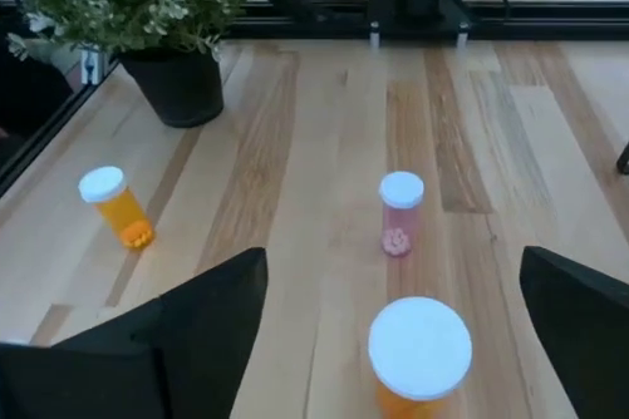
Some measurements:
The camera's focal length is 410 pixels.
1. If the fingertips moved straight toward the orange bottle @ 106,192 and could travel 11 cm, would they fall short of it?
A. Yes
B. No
A. Yes
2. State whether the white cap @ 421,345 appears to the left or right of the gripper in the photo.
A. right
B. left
A. right
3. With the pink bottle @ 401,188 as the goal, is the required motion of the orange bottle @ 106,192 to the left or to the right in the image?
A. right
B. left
A. right
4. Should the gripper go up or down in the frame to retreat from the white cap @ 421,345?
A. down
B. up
B. up
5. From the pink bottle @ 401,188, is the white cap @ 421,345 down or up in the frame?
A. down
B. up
A. down
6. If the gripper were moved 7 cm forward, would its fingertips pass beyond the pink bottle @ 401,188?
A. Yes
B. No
B. No
